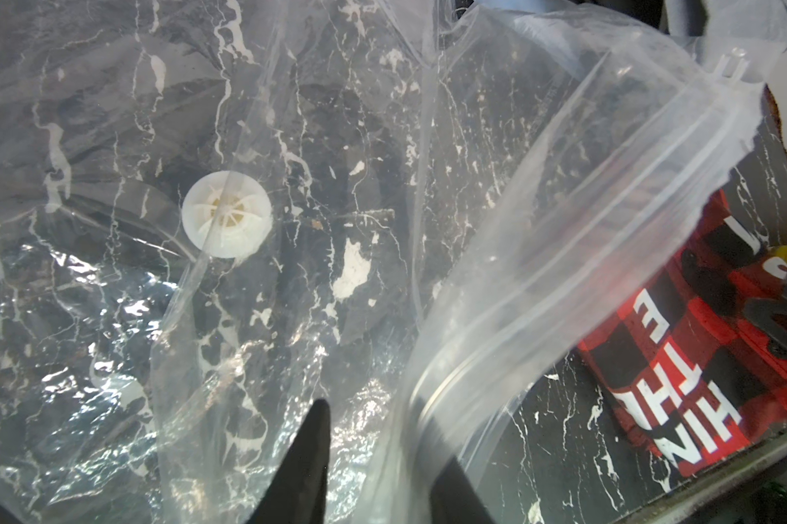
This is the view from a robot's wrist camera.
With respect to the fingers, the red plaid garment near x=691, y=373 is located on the right.
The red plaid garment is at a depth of 25.4 centimeters.
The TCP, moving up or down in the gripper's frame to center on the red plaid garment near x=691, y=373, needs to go 11.8 centimeters down.
